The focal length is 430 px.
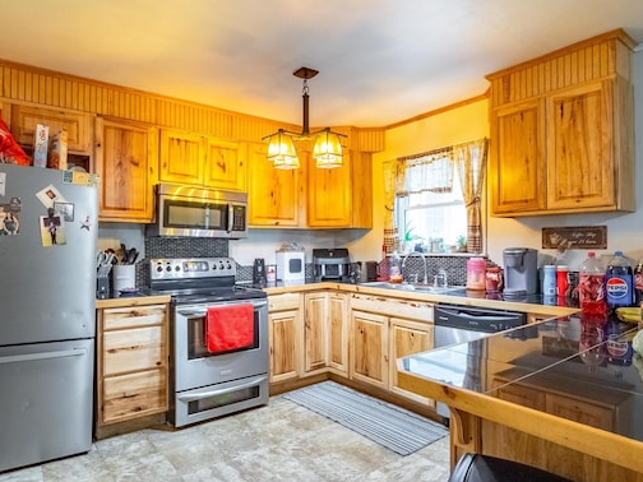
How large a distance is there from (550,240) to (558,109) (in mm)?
869

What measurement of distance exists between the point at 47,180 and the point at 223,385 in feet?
5.67

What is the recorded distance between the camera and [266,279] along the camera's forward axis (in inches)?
153

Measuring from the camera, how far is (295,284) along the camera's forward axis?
12.1 feet

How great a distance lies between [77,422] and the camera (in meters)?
2.44

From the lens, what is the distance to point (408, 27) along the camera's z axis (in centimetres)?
230

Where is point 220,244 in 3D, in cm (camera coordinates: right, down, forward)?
(-91, 3, 380)

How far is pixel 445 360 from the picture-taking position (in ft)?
3.95

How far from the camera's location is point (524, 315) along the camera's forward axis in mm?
2470

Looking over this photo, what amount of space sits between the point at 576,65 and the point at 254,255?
9.33 ft

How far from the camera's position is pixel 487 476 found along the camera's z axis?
1001 millimetres

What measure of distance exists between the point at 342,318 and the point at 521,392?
2741mm

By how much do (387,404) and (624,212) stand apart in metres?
2.06

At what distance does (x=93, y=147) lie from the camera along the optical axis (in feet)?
9.68

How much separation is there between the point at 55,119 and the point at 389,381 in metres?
3.01

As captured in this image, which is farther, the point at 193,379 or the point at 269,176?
the point at 269,176

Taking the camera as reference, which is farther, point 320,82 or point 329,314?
point 329,314

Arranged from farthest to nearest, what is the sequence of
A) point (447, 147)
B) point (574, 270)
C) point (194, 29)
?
point (447, 147)
point (574, 270)
point (194, 29)

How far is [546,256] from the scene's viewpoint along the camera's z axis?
2977 millimetres

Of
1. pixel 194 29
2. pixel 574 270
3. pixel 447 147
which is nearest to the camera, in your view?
pixel 194 29

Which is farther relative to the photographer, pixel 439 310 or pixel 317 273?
pixel 317 273

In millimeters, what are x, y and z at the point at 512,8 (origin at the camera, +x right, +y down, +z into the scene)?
(926, -1128, 2140)

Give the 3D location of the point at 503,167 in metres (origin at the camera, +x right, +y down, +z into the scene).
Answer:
(1.22, -0.49, 2.91)
